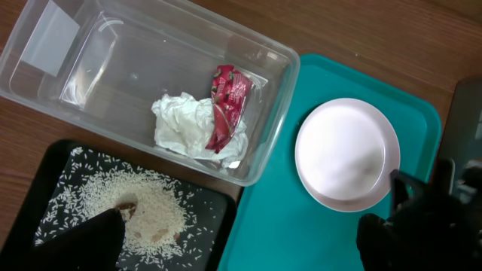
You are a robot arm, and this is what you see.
wrist cam: the teal tray near (291, 235) above or below the jaws' center line, how far
24.8 centimetres down
Sideways distance, fingertips to the black tray near (209, 200)?
5.0 centimetres to the left
how far left-right is the teal tray near (291, 235) relative to the hand
8.2 centimetres to the right
How far should I advance the hand so its fingertips are level with the teal tray near (291, 235)?
21.4 centimetres
